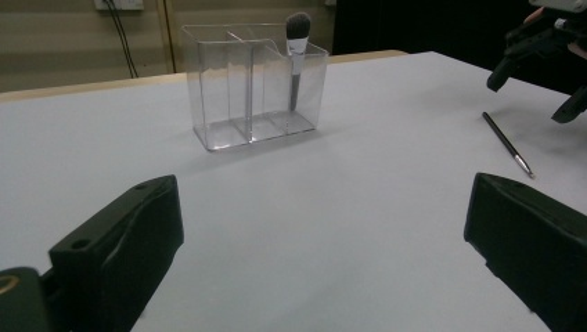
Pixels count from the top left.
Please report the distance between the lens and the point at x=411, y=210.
24.4 centimetres
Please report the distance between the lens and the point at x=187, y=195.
23.5 centimetres
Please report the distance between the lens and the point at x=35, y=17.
104.9 centimetres
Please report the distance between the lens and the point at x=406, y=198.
25.6 centimetres
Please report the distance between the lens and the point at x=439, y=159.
31.2 centimetres
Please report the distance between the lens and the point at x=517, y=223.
7.0 centimetres
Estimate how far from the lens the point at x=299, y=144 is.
31.2 centimetres
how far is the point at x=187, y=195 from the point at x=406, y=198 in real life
18.0 centimetres
